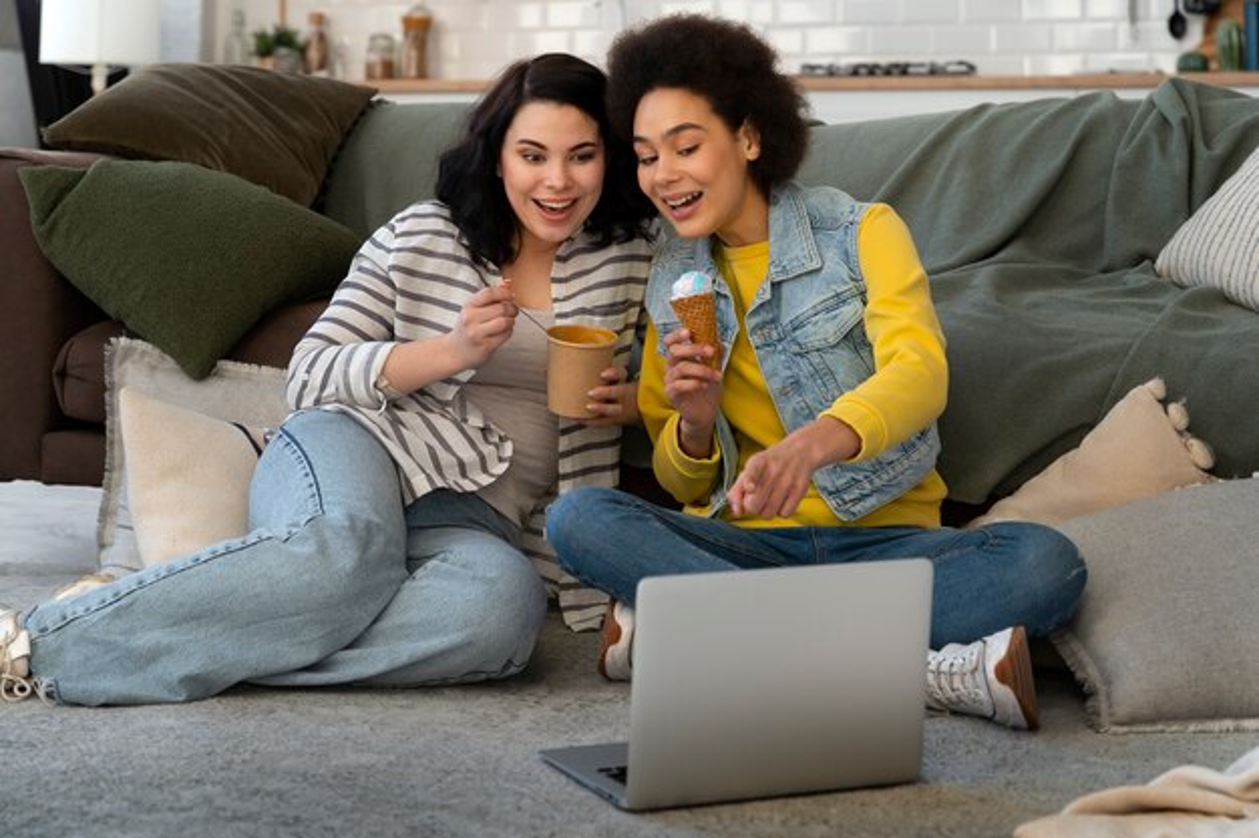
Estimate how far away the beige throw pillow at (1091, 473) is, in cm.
272.3
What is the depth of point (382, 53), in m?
6.391
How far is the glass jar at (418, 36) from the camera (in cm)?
637.9
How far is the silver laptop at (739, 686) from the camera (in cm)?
186.8
